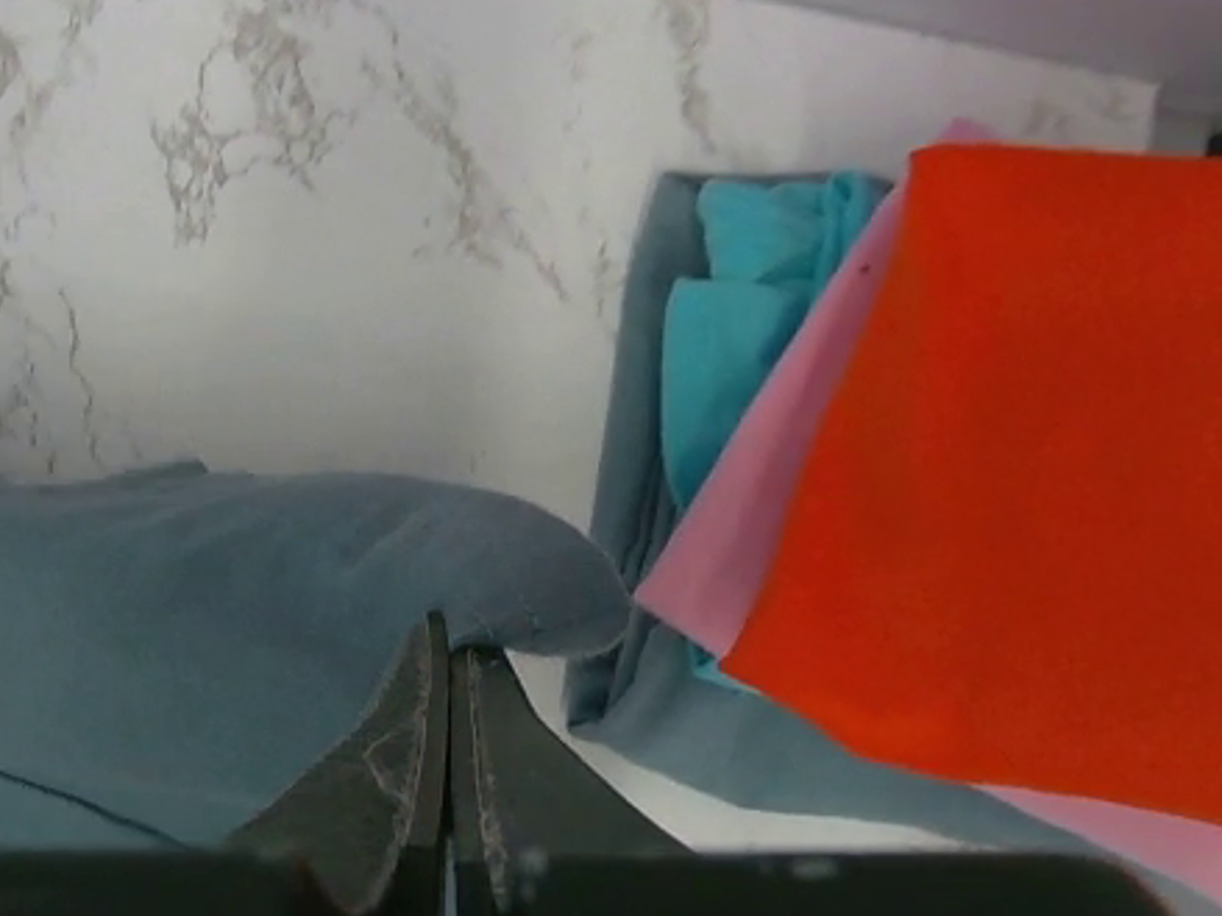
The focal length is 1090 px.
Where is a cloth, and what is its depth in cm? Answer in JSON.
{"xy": [1073, 516], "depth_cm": 28.6}
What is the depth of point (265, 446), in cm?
40.4
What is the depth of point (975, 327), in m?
0.307
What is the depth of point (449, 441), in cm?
41.0
